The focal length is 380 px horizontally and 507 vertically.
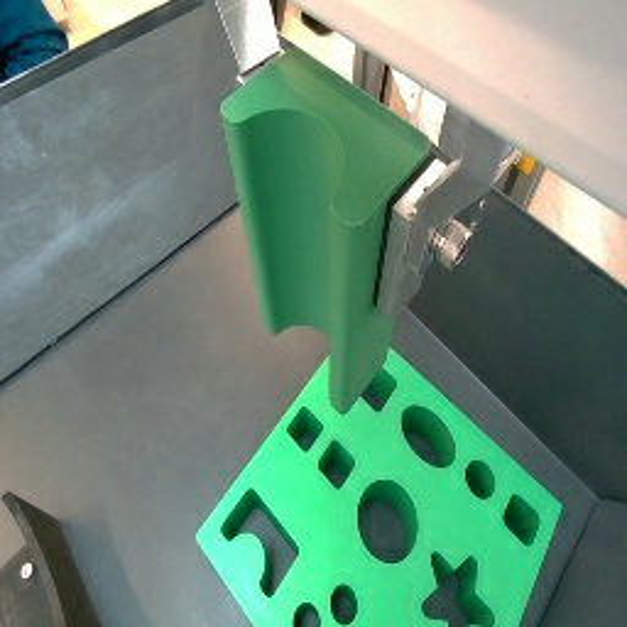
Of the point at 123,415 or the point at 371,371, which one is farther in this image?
the point at 123,415

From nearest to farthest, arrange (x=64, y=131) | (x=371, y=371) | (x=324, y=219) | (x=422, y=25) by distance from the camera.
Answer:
(x=422, y=25) → (x=324, y=219) → (x=371, y=371) → (x=64, y=131)

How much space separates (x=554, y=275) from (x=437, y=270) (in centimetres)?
11.9

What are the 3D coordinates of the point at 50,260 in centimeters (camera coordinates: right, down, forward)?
(-31.5, -4.8, 46.5)

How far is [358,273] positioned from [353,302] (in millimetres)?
11

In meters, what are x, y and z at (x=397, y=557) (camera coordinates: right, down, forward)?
(0.087, 0.174, 0.362)

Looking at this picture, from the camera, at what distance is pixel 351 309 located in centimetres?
12.5

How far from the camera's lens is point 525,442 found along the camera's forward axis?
410 mm

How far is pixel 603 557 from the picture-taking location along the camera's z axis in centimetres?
32.7

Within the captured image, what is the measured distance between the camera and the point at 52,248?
1.529 feet

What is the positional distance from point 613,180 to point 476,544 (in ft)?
1.060

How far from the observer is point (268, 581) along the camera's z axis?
348 mm

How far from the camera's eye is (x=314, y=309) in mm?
181

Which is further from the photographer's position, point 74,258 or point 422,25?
point 74,258

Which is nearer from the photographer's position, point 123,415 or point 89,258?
point 123,415

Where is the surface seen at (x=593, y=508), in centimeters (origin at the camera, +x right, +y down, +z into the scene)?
(28.7, 14.6, 37.9)

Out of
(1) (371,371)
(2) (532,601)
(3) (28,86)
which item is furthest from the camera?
(3) (28,86)

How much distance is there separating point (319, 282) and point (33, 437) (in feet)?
1.367

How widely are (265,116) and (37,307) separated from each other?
462 mm

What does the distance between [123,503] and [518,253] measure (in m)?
0.426

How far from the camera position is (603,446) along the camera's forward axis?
0.358 m

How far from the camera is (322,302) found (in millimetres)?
175

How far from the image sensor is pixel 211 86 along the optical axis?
0.541 meters
